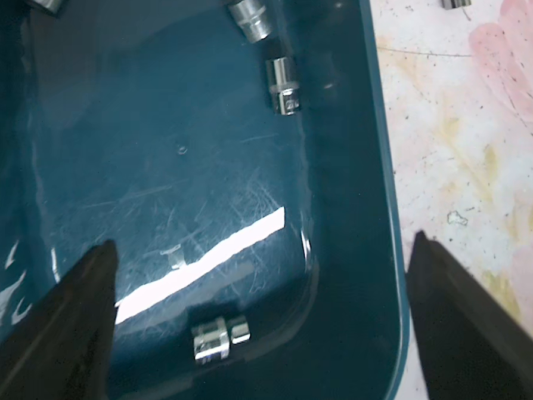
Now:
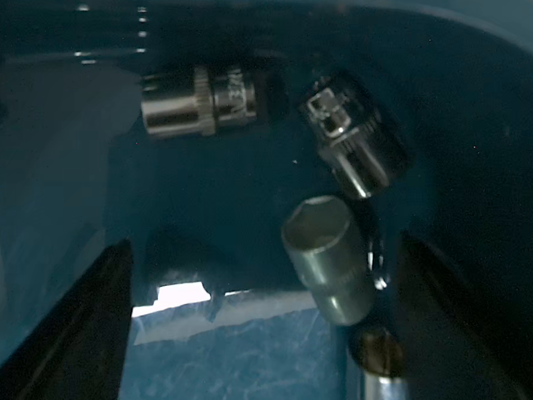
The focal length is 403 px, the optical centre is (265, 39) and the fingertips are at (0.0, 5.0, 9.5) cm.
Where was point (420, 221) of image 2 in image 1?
out of view
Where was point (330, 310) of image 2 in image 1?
[254, 31]
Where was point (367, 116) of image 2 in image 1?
out of view
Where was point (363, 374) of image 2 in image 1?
[271, 61]
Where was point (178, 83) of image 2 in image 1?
out of view
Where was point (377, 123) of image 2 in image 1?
out of view
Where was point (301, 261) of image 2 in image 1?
[236, 9]
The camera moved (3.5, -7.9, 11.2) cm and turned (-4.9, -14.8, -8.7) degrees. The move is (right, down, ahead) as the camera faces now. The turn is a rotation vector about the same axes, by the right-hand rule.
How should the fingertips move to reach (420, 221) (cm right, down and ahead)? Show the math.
Match in image 1: out of view, so can't triangulate
Depth ≈ 10.7 cm
Right of the camera ≈ 4.1 cm
Down from the camera ≈ 4.5 cm
Offset = (right, down, depth) - fingertips = (4.1, 4.5, 10.7) - (0.0, 5.0, 9.5) = (4.1, -0.5, 1.2) cm
Between the fingers? maybe
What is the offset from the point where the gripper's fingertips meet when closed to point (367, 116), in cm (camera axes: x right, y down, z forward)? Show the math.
Match in image 1: out of view, so can't triangulate
Depth ≈ 9.7 cm
Right of the camera ≈ 2.5 cm
Down from the camera ≈ 1.7 cm
Offset = (right, down, depth) - fingertips = (2.5, 1.7, 9.7) - (0.0, 5.0, 9.5) = (2.5, -3.3, 0.2) cm
Between the fingers? no
